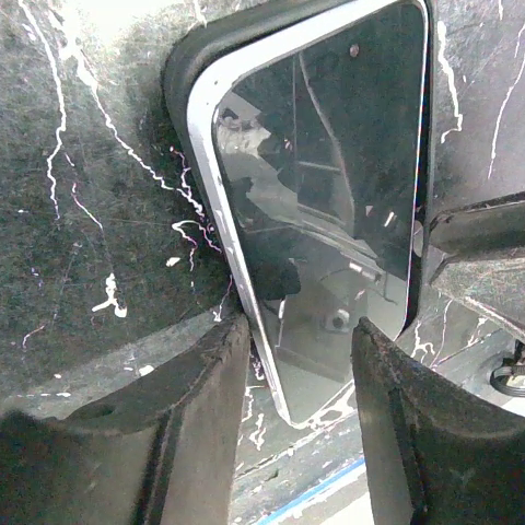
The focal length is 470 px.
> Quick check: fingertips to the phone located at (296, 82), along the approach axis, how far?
around 2.1 cm
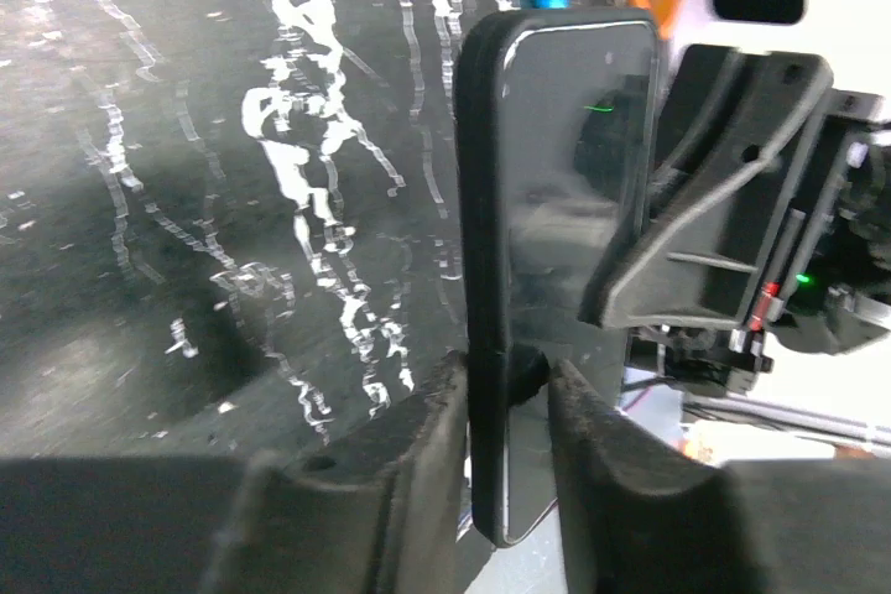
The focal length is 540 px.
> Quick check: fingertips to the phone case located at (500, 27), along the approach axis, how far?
around 1.6 cm
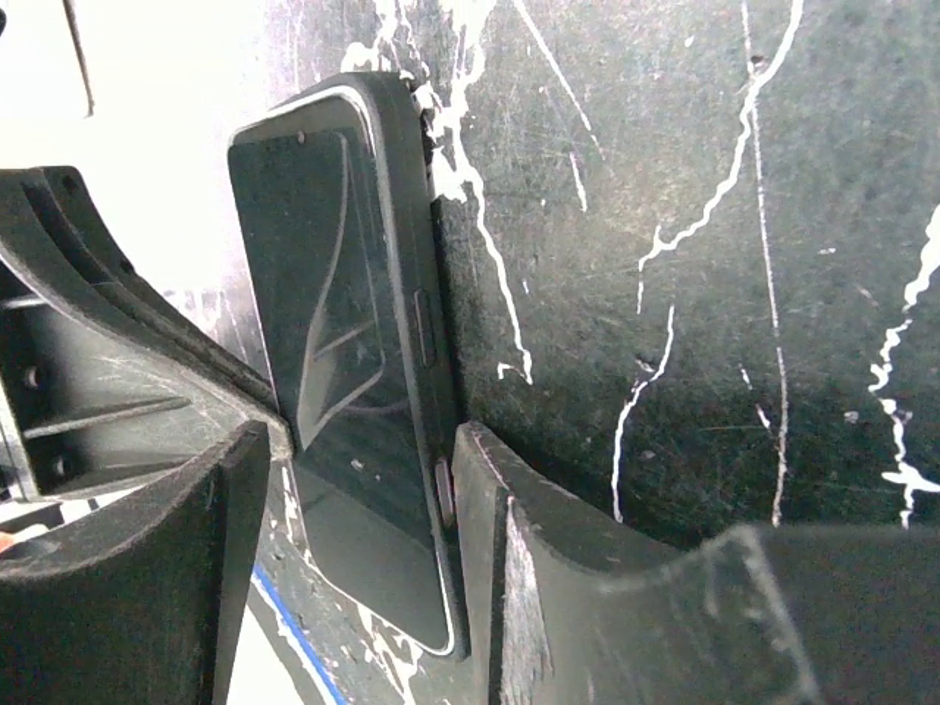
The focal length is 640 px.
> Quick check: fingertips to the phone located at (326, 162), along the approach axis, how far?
around 4.7 cm
